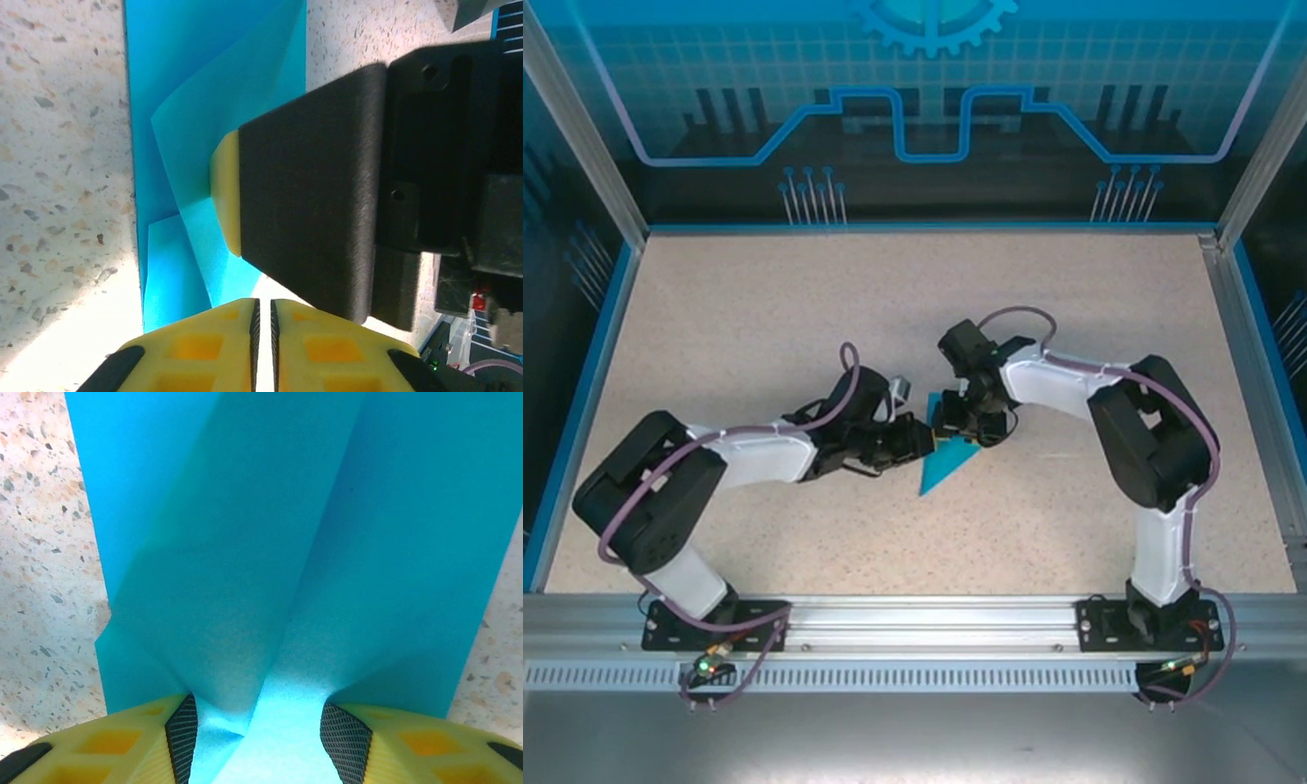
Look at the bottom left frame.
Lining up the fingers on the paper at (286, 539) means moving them 0.4 cm right and 5.1 cm up.
